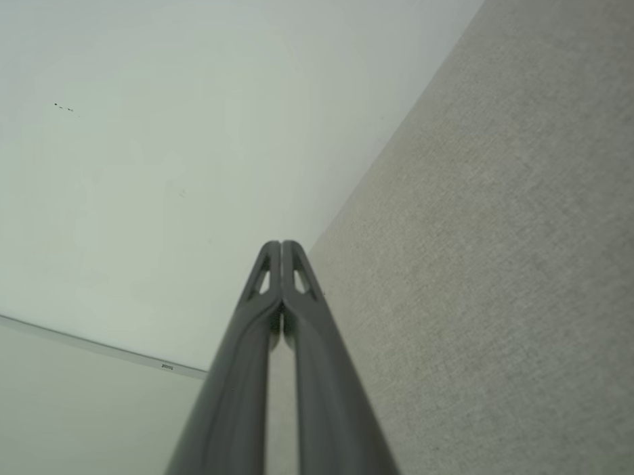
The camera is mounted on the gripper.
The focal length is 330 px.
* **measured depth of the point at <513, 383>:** 17.5 cm
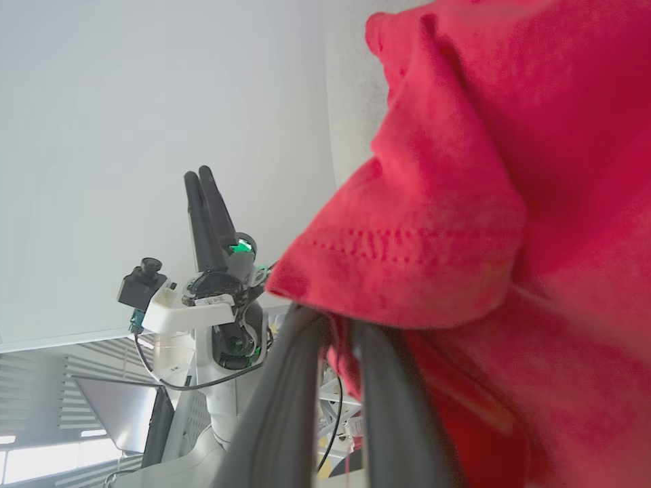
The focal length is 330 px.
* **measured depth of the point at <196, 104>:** 80.8 cm
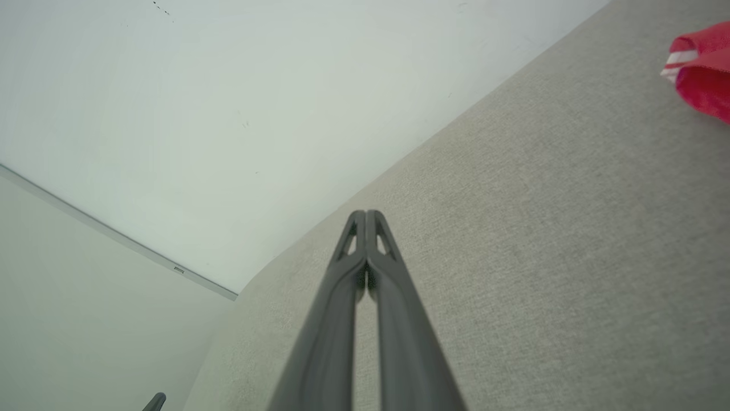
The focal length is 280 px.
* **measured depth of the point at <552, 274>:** 18.0 cm
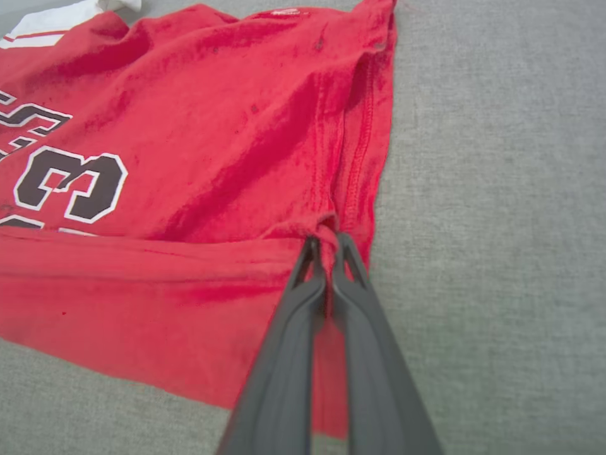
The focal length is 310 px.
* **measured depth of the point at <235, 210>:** 16.8 cm
